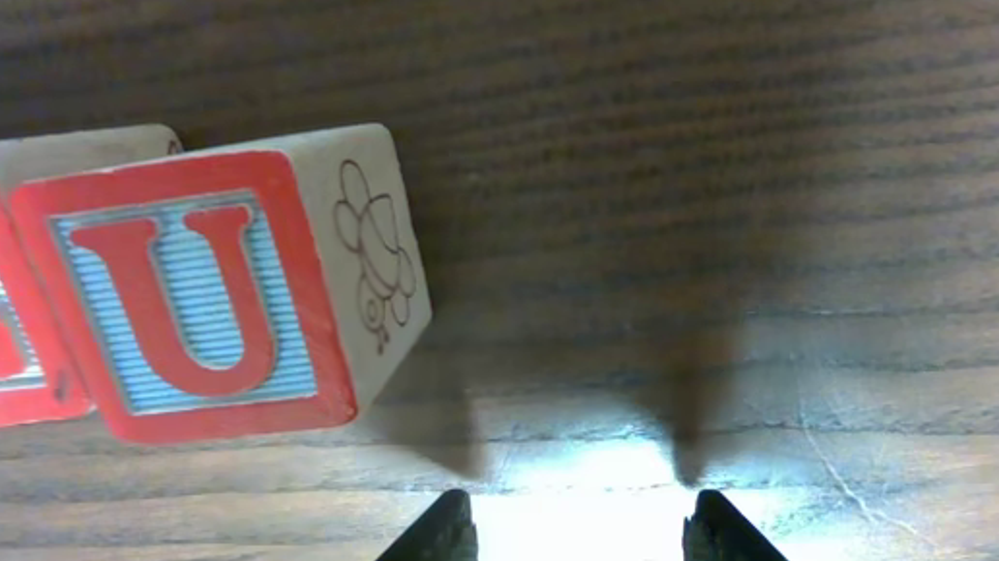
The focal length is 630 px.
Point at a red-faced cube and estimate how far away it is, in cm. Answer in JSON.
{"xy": [227, 256], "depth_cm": 6.3}
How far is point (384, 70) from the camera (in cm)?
8.4
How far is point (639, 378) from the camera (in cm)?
9.8
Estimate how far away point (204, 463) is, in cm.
10.7
